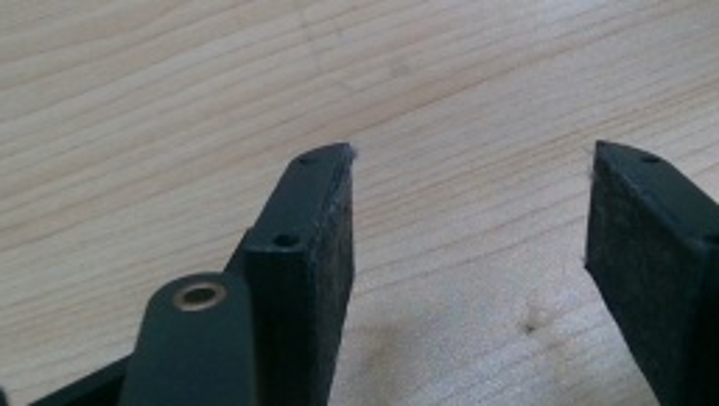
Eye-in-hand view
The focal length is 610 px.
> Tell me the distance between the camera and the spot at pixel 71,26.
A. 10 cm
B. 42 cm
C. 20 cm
C
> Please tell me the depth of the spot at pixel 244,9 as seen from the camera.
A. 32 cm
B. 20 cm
B
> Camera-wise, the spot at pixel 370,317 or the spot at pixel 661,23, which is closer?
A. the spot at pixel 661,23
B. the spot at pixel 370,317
B
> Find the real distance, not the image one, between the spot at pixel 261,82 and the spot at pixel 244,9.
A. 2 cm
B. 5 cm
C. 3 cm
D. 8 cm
C
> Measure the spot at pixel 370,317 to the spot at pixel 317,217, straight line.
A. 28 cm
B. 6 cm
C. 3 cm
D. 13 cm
B
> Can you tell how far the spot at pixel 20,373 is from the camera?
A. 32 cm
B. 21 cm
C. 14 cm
C
